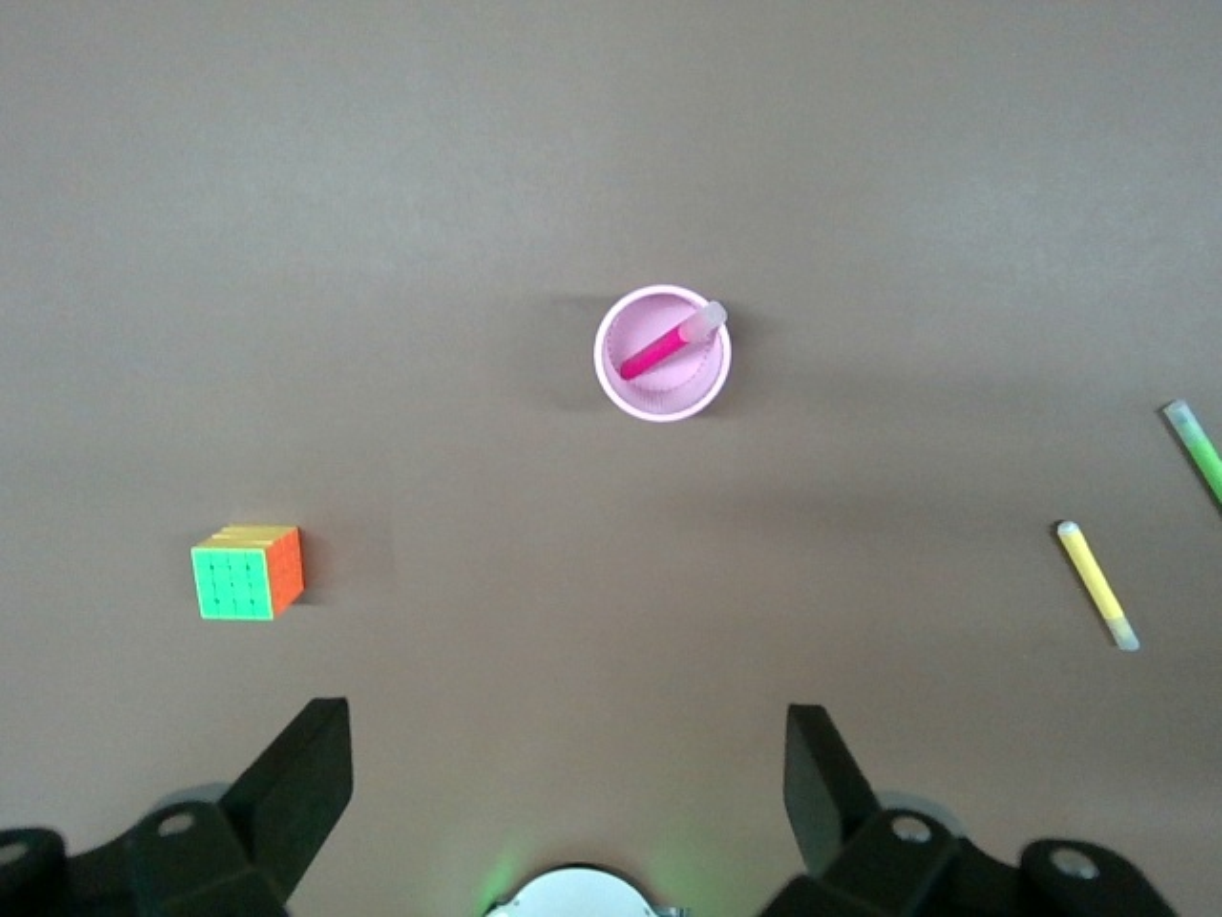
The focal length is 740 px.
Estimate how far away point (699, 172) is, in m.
0.554
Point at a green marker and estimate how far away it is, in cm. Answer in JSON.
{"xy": [1177, 411], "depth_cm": 58.1}
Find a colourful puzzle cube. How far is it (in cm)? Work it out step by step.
Pixel: (249, 568)
Edge pixels: (247, 526), (247, 619)
Size in the image = 619 - 526 = 93 px
Physical size ≈ 7.8 cm
Distance = focal length × physical size / size in the image = 740 × 7.8 / 93 = 62.1 cm
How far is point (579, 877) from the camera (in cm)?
69.6
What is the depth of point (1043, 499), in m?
0.607
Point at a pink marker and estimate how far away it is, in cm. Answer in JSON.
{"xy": [694, 329], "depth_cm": 48.3}
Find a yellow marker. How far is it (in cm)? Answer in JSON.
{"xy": [1072, 535], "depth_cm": 60.5}
